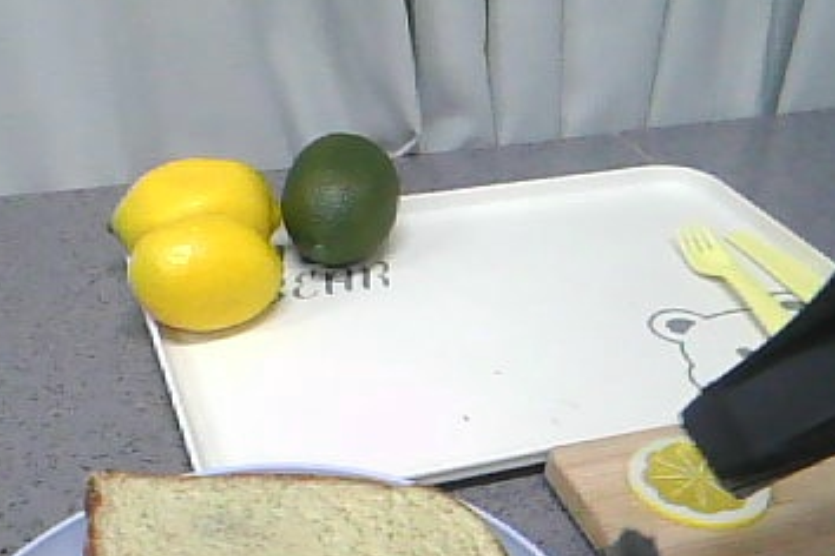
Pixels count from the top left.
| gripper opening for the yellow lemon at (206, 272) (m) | 0.076 |
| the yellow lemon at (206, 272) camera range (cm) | 56.5 |
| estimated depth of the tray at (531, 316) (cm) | 61.8 |
